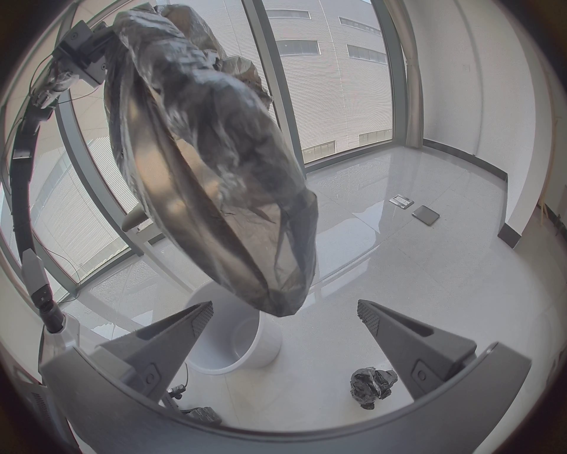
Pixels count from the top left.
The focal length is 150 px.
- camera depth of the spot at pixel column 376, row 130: 1.360 metres
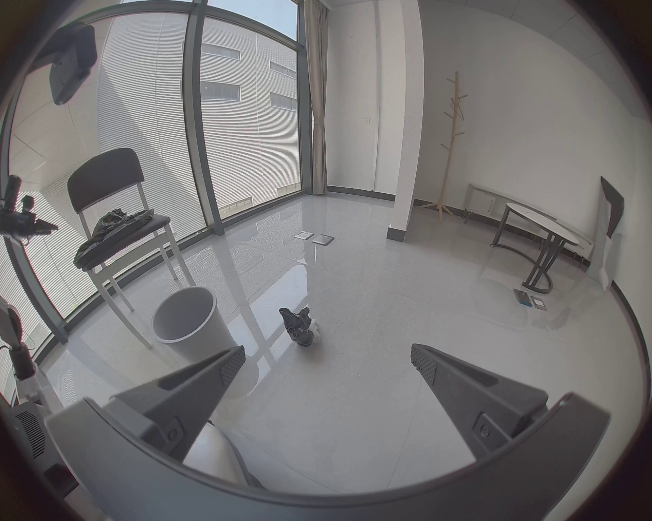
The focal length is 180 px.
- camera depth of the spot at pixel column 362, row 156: 2.122 metres
